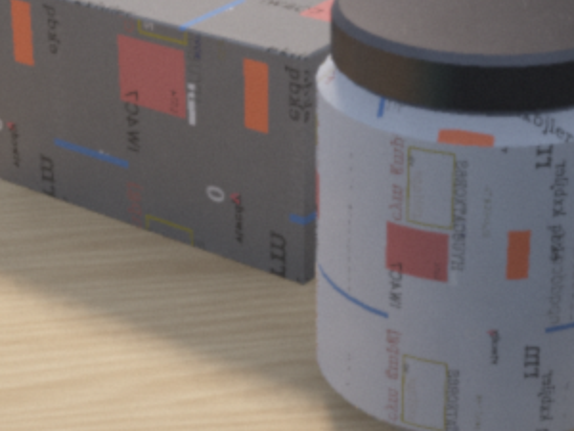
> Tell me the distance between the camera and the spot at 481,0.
about 41.8 cm
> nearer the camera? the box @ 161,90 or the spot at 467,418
the spot at 467,418
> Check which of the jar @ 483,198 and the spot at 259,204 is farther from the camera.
the spot at 259,204
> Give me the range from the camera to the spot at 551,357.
about 41.7 cm
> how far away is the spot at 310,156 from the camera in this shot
about 49.0 cm
